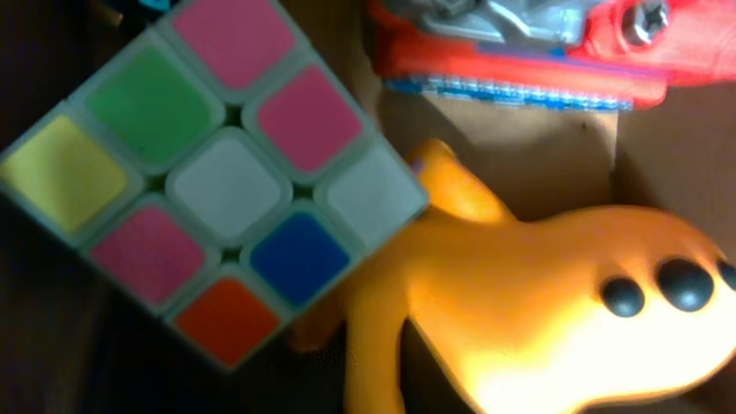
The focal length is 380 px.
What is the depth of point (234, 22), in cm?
6.4
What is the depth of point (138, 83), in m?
0.065
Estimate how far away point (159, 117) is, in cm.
6.7
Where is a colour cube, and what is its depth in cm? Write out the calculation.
Pixel: (211, 171)
Edge pixels: (102, 273), (335, 78)
Apparent size = √((335 - 102)² + (273 - 78)²) = 304 px
Actual size ≈ 6.0 cm
Distance = focal length · actual size / apparent size = 380 · 6.0 / 304 = 7.5 cm
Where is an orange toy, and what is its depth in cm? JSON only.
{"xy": [568, 308], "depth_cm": 9.3}
